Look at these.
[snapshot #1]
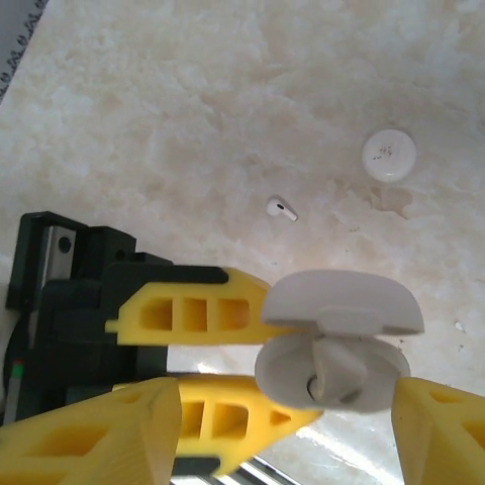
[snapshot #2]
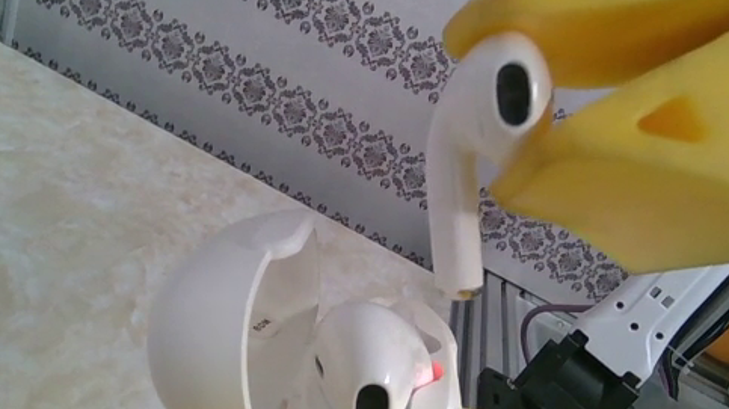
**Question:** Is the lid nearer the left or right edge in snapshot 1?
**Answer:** Right.

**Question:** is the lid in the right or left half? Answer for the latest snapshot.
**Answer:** Left.

